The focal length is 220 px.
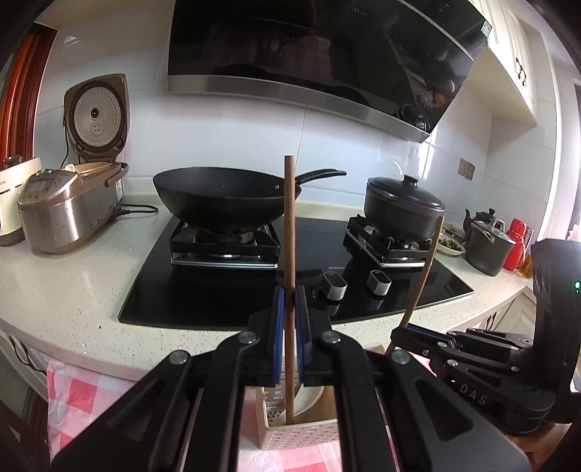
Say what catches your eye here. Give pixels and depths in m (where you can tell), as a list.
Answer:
- straight wooden stick (289, 225): 0.126 m
- perforated holder (301, 434)

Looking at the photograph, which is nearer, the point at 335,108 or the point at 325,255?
the point at 325,255

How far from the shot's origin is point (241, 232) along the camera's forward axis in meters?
0.420

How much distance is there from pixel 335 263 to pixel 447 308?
28.8 centimetres

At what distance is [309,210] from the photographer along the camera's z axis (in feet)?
2.604

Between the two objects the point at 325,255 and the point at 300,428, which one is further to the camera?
the point at 325,255

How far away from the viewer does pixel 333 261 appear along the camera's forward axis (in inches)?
19.99

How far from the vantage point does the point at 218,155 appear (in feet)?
2.179

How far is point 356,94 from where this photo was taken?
54.9cm

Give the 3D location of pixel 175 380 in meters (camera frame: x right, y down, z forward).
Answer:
(-0.035, 0.043, 0.052)

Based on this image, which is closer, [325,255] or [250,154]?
[325,255]

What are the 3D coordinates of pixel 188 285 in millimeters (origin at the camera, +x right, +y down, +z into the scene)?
(-170, 78, 345)

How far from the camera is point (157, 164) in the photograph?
0.621 m

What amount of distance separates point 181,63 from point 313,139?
0.499 m

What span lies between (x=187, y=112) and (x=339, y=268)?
0.644m

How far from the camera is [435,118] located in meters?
0.603

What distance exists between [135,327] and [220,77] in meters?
0.606

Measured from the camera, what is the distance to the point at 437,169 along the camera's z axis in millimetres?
890
